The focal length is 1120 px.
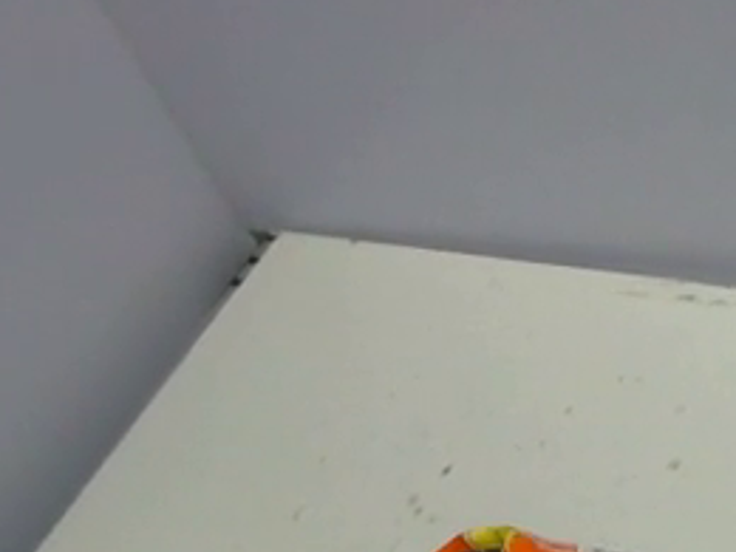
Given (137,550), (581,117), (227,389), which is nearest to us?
(581,117)

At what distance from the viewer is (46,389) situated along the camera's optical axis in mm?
959

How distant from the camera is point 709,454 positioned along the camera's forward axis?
70.0cm

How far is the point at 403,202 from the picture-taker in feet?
3.14

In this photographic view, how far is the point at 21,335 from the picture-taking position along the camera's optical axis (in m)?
0.94

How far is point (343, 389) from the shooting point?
89.1 centimetres

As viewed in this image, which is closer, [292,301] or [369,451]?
[369,451]

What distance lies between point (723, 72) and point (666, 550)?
0.30m

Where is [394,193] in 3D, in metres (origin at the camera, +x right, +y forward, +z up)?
(0.024, 0.955, 0.067)

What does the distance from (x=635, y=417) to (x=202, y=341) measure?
1.387 feet

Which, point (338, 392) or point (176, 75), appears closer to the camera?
point (338, 392)

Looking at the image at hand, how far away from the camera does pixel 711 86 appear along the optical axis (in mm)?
704

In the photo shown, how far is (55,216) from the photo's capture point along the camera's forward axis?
0.96 metres

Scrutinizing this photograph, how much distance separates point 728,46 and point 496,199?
256mm

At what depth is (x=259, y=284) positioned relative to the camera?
103.8 cm

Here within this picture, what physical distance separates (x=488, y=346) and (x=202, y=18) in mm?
341

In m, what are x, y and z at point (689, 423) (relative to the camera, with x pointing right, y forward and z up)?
(0.215, 0.724, -0.098)

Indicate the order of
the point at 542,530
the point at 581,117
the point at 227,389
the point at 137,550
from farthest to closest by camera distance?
the point at 227,389
the point at 137,550
the point at 581,117
the point at 542,530

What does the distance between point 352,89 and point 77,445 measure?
389 millimetres

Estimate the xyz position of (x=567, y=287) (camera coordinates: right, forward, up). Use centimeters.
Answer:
(15.6, 86.9, -0.9)

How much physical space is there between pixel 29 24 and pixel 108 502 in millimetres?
377

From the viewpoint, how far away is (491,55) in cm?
78.9

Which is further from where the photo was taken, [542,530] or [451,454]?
[451,454]
